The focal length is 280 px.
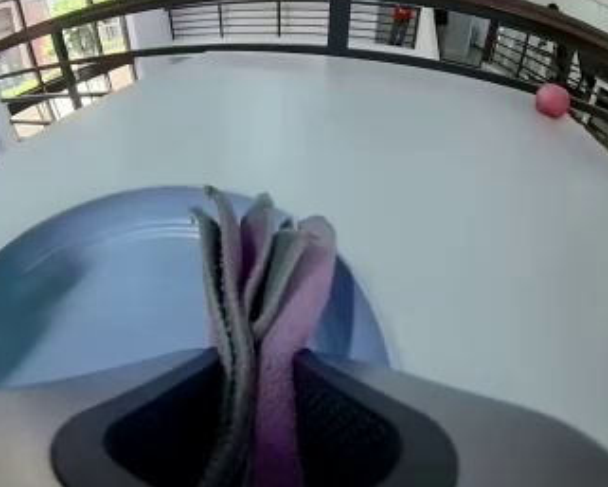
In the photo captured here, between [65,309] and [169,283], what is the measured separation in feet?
0.248

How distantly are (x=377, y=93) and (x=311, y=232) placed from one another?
474mm

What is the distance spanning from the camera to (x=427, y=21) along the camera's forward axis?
4025mm

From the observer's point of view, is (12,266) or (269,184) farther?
(269,184)

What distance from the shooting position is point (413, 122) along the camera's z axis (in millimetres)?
398

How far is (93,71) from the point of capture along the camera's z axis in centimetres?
434.2

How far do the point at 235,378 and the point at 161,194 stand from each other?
0.154 metres

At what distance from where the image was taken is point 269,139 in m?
0.333

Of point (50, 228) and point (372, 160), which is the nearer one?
point (50, 228)

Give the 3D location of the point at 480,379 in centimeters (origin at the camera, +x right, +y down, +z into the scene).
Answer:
(10.3, 8.0, 15.1)

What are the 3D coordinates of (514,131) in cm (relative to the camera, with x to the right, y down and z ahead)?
(36.0, -17.7, 41.5)

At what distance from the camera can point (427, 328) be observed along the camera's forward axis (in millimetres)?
173

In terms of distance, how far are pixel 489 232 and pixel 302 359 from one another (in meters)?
0.223

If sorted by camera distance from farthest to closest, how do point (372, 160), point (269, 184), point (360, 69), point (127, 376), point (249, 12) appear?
point (249, 12) > point (360, 69) > point (372, 160) > point (269, 184) > point (127, 376)

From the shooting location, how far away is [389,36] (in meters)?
5.116

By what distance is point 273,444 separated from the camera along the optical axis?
0.098m

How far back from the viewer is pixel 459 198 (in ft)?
0.891

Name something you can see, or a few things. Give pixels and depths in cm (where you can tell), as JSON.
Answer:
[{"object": "cloth", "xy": [260, 292], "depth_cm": 10.6}, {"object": "plate", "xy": [65, 281]}]
